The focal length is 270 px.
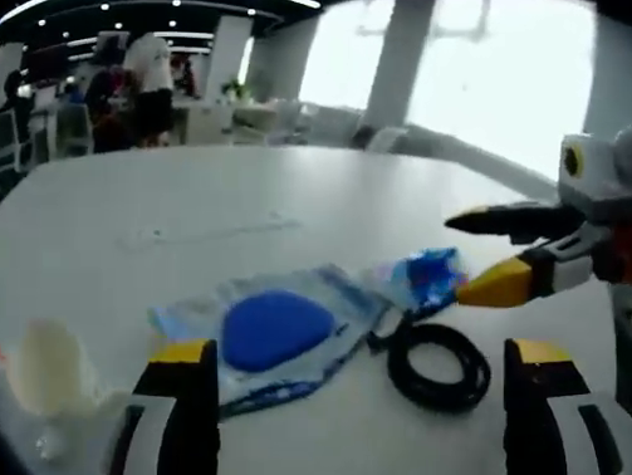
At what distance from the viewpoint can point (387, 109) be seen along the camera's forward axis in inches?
105.20

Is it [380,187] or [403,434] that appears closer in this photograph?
[403,434]

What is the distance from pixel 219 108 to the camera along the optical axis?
101.52 inches

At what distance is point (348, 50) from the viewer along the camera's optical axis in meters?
3.08

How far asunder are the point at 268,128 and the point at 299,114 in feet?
1.30

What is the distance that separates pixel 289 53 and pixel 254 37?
1.79m

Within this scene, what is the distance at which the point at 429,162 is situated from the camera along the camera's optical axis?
138.5 centimetres

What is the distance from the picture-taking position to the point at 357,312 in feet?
0.87

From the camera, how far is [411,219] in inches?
21.45

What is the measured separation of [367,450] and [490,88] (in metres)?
2.59

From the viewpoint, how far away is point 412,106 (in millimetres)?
2428

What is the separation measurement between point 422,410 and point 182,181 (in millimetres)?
579

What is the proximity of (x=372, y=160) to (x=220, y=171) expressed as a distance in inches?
26.62

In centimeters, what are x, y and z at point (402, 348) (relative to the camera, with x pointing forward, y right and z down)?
(22.2, 7.7, 10.4)

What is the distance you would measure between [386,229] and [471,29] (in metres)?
2.65

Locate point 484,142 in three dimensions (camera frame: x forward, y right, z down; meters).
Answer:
(1.897, 1.453, -0.844)

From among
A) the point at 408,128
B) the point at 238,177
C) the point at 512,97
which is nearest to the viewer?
the point at 238,177

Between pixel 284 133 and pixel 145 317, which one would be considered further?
pixel 284 133

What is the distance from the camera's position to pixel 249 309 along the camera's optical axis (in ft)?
0.79

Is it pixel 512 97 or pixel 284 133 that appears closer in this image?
pixel 512 97

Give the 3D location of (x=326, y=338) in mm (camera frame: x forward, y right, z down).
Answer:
(236, 7, 94)

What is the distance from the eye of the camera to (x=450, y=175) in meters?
1.19

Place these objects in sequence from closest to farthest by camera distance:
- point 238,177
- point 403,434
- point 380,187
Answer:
point 403,434, point 238,177, point 380,187
